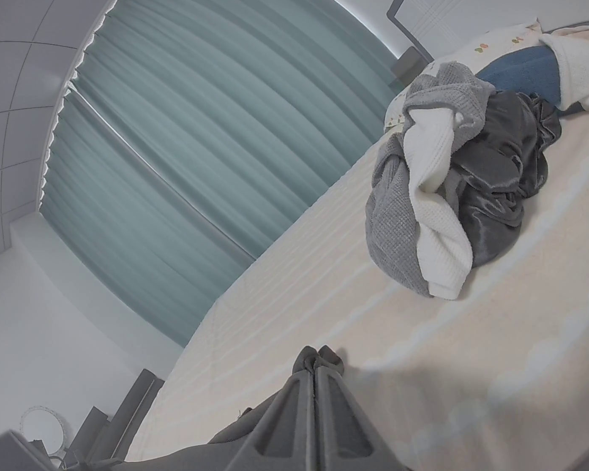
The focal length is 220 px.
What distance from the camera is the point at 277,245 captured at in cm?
112.6

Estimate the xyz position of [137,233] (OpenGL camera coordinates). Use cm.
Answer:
(-140.3, 4.3, -173.8)

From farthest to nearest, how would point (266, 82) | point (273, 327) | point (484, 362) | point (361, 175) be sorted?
point (266, 82) > point (361, 175) > point (273, 327) > point (484, 362)

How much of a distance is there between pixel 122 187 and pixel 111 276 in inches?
41.23

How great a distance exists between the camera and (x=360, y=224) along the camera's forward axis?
432mm

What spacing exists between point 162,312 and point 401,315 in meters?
2.523

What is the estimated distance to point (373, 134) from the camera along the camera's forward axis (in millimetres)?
1335

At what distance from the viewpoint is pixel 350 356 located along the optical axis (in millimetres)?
198

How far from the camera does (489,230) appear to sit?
137 mm

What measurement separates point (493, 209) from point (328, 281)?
0.889 feet

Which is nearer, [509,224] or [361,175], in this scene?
[509,224]

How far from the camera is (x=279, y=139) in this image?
1391 millimetres

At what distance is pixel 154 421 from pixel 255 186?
55.50 inches

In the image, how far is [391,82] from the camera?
1212 mm

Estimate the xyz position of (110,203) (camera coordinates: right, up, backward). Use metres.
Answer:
(-1.660, 0.326, -1.651)

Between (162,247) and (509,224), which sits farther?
(162,247)

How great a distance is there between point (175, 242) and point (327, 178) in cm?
131.7

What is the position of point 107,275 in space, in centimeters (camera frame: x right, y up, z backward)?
(-204.4, -38.0, -194.8)

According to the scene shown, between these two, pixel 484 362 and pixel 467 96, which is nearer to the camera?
pixel 484 362

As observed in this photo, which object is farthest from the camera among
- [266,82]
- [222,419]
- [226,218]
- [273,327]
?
[226,218]

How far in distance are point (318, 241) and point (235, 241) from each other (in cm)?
120.4

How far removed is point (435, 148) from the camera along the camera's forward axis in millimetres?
148

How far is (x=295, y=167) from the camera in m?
1.444
